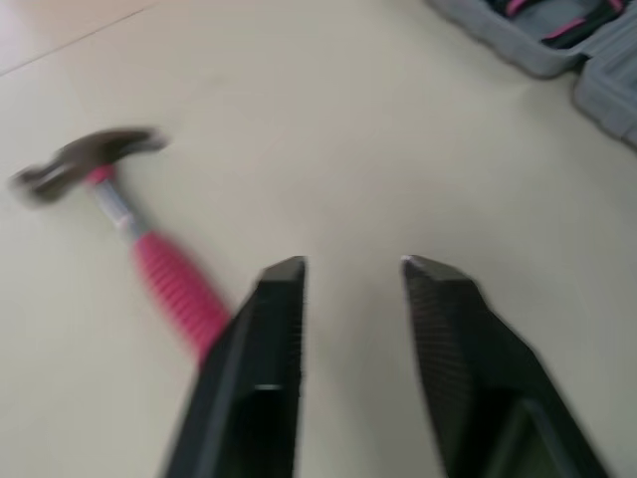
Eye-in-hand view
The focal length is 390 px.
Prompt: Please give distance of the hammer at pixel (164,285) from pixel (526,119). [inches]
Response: 8 inches.

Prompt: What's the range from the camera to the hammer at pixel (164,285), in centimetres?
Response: 17 centimetres.

